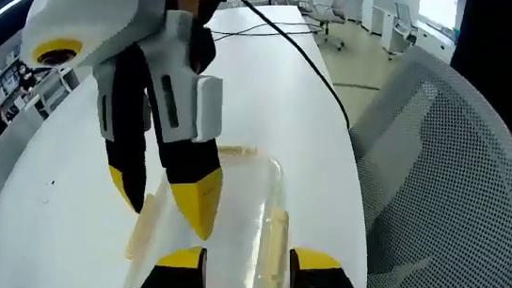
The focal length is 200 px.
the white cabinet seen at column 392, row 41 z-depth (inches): 93
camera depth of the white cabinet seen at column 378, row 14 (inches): 107
